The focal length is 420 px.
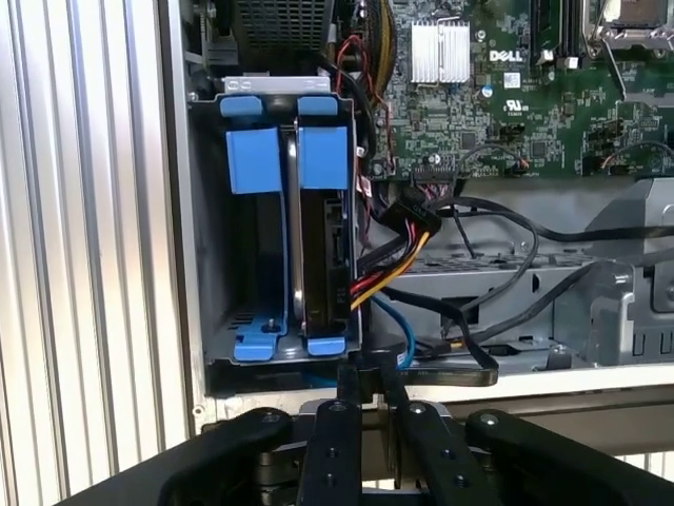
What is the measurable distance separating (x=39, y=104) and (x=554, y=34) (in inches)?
15.16

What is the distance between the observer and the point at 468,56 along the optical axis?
0.311 meters

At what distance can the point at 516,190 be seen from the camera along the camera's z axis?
1.128ft

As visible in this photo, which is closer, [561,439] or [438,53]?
[561,439]

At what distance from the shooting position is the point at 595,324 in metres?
0.217

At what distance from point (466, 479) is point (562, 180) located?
0.334 m

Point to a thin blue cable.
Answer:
[409,337]

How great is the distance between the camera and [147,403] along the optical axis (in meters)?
0.340

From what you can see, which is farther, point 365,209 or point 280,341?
point 365,209

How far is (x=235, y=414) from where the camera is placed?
0.565 feet

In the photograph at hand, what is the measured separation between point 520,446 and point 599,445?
5.31 inches

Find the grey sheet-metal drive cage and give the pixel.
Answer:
(205, 242)

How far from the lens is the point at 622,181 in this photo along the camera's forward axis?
0.351 metres

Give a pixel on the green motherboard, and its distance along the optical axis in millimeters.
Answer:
(507, 96), 324 millimeters

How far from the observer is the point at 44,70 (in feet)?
1.018

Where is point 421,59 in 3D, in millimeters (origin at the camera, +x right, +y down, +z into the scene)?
(62, -148, 308)

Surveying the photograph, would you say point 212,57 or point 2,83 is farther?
point 2,83

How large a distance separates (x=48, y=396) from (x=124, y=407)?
2.35 inches

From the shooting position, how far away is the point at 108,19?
1.022 ft

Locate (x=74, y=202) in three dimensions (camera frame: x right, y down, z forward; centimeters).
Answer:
(-20.5, -4.3, 32.1)
